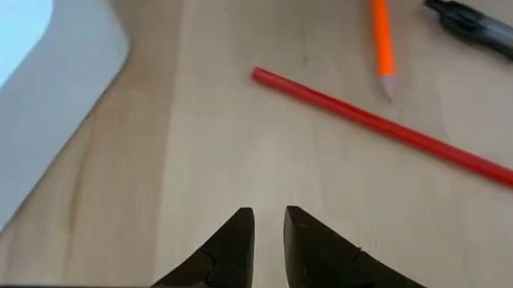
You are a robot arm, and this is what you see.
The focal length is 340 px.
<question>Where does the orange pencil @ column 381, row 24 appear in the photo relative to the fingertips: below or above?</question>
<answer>The orange pencil @ column 381, row 24 appears above the fingertips in the photo.</answer>
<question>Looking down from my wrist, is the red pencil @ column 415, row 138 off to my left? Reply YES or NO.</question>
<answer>NO</answer>
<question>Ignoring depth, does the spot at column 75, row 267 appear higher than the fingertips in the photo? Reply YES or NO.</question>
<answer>NO.</answer>
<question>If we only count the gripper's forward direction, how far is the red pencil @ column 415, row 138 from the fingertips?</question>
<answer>That'd be 5.9 centimeters.</answer>
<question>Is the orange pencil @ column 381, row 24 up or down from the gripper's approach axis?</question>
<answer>The gripper should go up.</answer>
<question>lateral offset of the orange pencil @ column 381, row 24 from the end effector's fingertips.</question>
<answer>Estimate: 6.7 centimeters to the right.</answer>
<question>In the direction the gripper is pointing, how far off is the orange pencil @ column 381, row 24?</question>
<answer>10.0 centimeters in the pointing direction.</answer>
